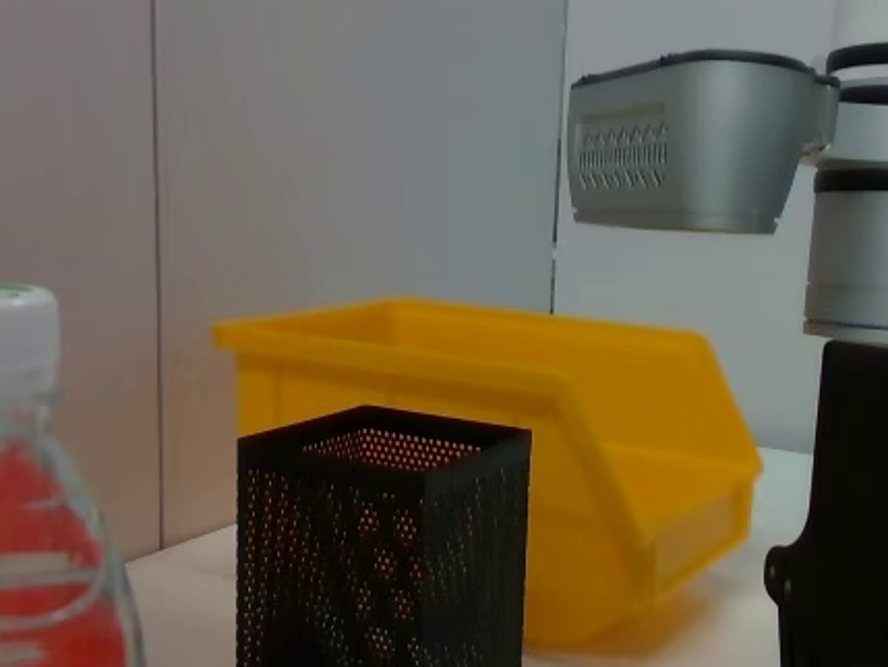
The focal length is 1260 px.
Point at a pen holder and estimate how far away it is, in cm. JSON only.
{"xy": [381, 518], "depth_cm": 38.3}
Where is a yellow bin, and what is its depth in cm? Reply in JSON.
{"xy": [644, 454], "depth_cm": 61.4}
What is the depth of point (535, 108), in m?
0.894
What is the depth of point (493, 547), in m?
0.420
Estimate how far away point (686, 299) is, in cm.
91.6
